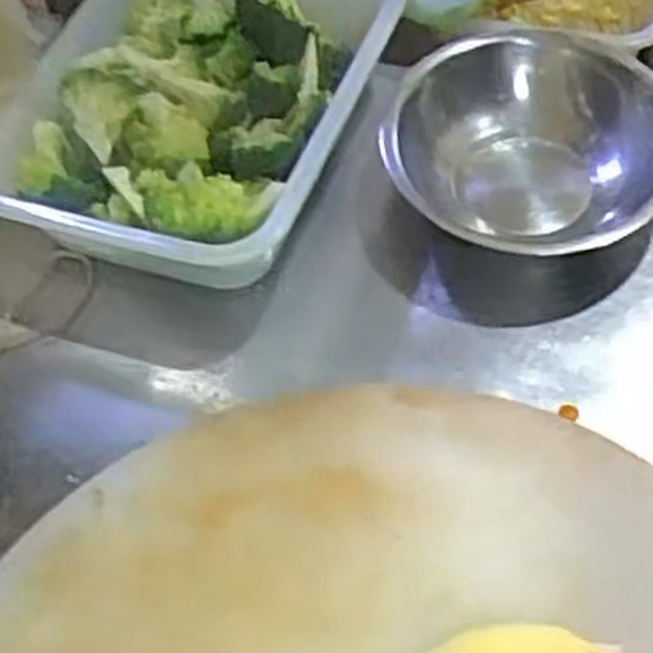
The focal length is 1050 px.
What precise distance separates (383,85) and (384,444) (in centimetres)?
21.8

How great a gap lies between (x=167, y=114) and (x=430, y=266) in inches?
6.72

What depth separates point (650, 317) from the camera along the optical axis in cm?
57.1

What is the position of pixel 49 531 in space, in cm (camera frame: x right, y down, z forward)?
(-12.9, 9.6, 49.9)

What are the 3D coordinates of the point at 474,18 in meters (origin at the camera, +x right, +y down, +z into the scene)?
(0.100, -0.208, 0.710)

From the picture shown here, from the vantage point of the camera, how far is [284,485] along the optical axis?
0.503m

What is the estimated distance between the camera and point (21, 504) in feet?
1.786

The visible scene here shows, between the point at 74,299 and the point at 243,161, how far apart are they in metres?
0.128

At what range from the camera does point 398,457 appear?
0.507 meters

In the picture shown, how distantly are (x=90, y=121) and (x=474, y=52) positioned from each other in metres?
0.228

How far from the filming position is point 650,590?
450mm

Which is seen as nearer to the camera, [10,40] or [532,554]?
[532,554]

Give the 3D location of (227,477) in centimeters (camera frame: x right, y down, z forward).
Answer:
(-4.7, 7.2, 50.6)

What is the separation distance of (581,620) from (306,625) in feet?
0.400

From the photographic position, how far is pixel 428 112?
1.989 feet

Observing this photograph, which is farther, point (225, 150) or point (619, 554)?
point (225, 150)

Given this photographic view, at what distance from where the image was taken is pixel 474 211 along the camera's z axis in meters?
0.607

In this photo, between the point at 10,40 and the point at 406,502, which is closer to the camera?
the point at 406,502

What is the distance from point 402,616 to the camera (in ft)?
1.541

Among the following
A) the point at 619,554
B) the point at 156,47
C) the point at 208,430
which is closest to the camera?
the point at 619,554

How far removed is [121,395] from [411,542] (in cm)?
18.8

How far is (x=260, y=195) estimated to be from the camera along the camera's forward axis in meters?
0.566

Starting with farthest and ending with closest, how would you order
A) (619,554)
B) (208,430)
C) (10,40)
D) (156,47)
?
1. (156,47)
2. (10,40)
3. (208,430)
4. (619,554)
